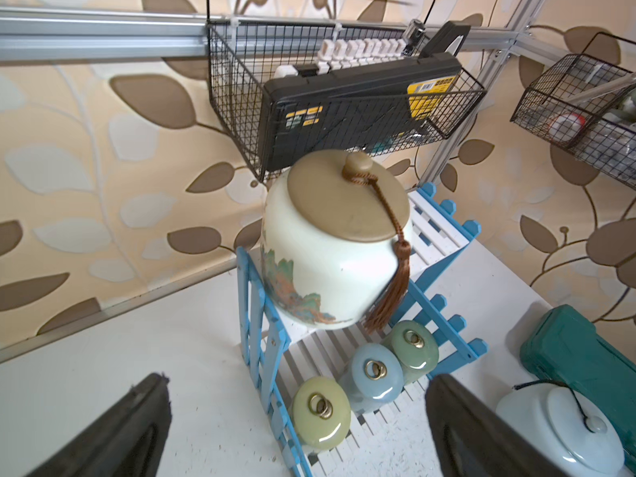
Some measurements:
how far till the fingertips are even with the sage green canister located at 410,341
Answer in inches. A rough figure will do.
I'd say 10 inches.
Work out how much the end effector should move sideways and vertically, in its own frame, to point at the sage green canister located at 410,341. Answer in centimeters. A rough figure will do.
The sideways and vertical offset from the gripper's axis to the sage green canister located at 410,341 is 17 centimeters to the right and 25 centimeters down.
